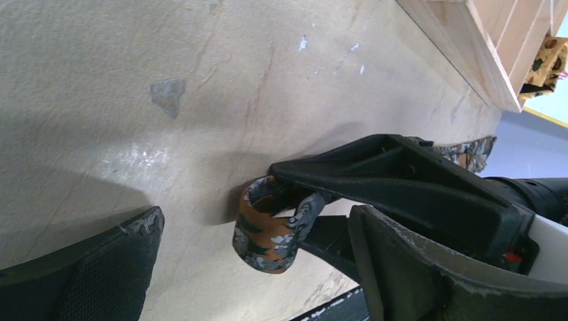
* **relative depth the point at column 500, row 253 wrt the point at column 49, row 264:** 59mm.
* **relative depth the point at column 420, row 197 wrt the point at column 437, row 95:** -213mm.
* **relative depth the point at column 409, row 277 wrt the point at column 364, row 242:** -45mm.
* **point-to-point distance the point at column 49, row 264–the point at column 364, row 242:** 112mm.
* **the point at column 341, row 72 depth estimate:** 220mm.
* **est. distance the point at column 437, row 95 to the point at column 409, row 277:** 325mm.
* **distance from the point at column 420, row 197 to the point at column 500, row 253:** 39mm.
